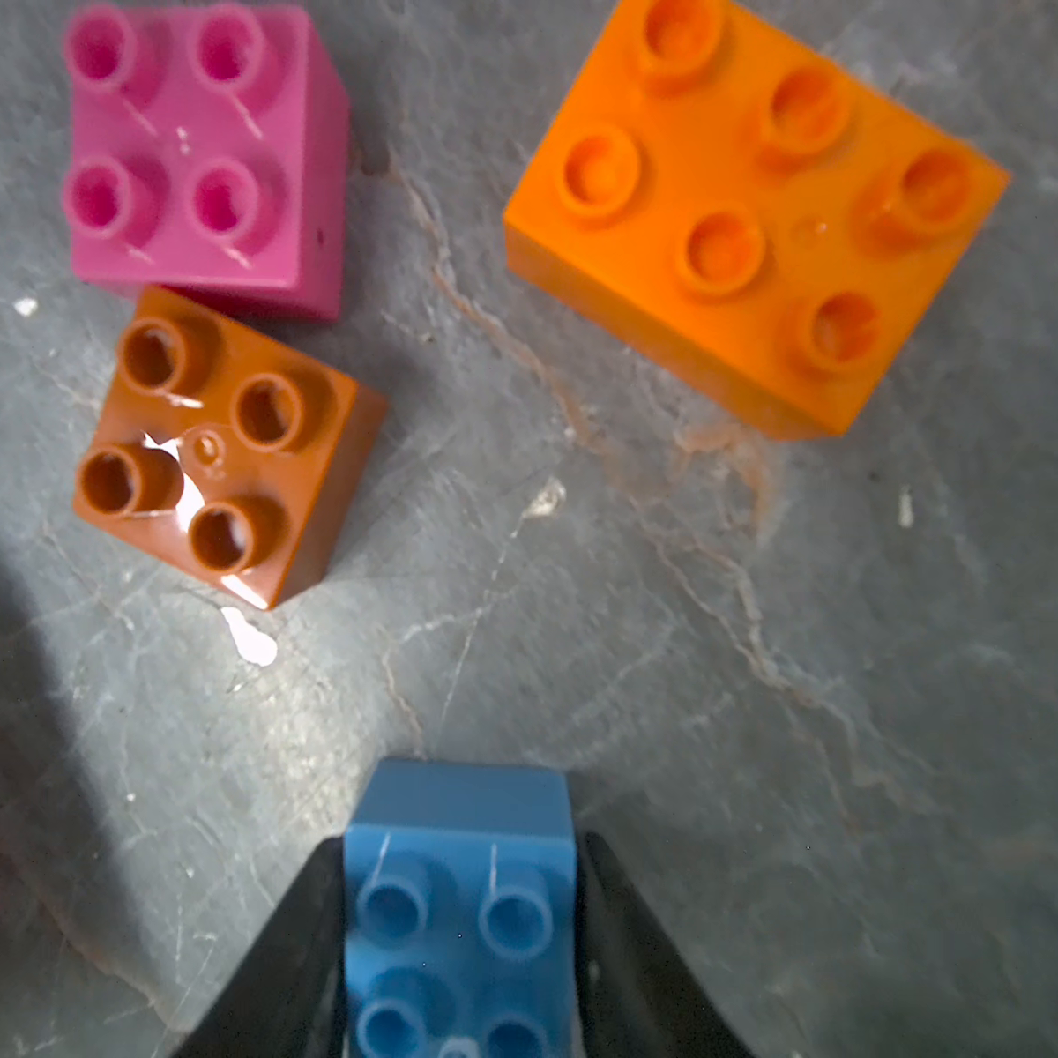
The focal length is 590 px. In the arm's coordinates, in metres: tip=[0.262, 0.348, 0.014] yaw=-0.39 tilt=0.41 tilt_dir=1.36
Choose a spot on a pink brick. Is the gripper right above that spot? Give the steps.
Pink brick: pixel (207, 93)
Where the gripper would land: (462, 865)
Error right in the picture ≈ -0.032 m
Error up in the picture ≈ 0.101 m
Picture right, in the arm's axes = (cos(yaw), sin(yaw)) = (cos(-0.39), sin(-0.39)) = (0.925, -0.380)
Picture up, in the arm's axes = (-sin(yaw), cos(yaw)) = (0.380, 0.925)
Move = error right × picture right + error up × picture up = -0.032 × (0.925, -0.380) + 0.101 × (0.380, 0.925) = (0.009, 0.106) m
Goal = tip + move = (0.262, 0.348) + (0.009, 0.106) = (0.271, 0.454) m
Distance to move = √(0.009² + 0.106²) = 0.106 m
Lined up (within 0.02 m)? 0.106 ≥ 0.02, so no
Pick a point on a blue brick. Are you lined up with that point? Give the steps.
Blue brick: pixel (460, 835)
Where the gripper would land: (462, 865)
Error right in the picture ≈ 0.000 m
Error up in the picture ≈ 0.012 m
Picture right, in the arm's axes = (cos(yaw), sin(yaw)) = (cos(-0.39), sin(-0.39)) = (0.925, -0.380)
Picture up, in the arm's axes = (-sin(yaw), cos(yaw)) = (0.380, 0.925)
Move = error right × picture right + error up × picture up = 0.000 × (0.925, -0.380) + 0.012 × (0.380, 0.925) = (0.005, 0.011) m
Goal = tip + move = (0.262, 0.348) + (0.005, 0.011) = (0.267, 0.359) m
Distance to move = √(0.005² + 0.011²) = 0.012 m
Lined up (within 0.02 m)? 0.012 < 0.02, so yes
